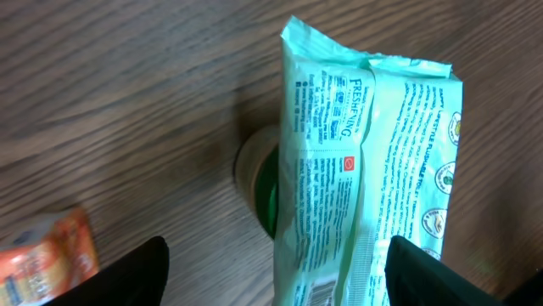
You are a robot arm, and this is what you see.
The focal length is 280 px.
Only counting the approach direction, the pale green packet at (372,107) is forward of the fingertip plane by 1 in.
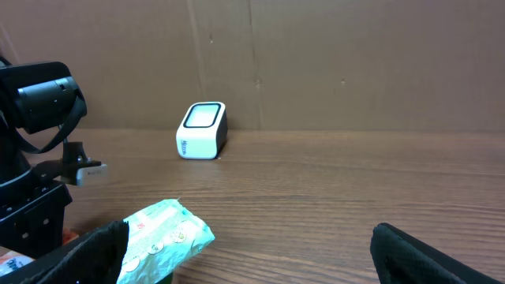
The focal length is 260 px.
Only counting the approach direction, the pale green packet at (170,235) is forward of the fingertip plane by 4 in.
